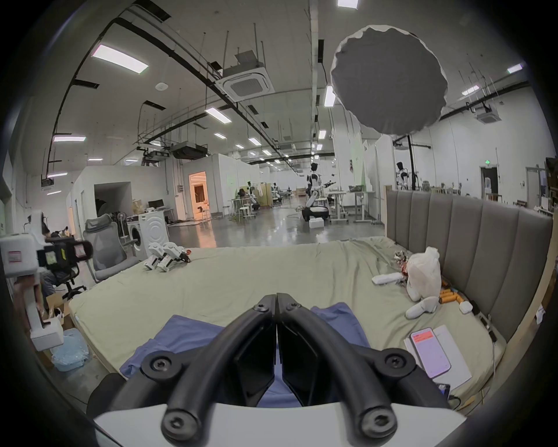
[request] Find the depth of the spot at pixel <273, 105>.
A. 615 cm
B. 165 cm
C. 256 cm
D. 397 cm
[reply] A.
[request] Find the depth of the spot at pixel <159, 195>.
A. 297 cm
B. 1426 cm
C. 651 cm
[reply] C.
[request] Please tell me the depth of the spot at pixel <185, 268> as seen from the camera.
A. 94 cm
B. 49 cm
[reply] A.
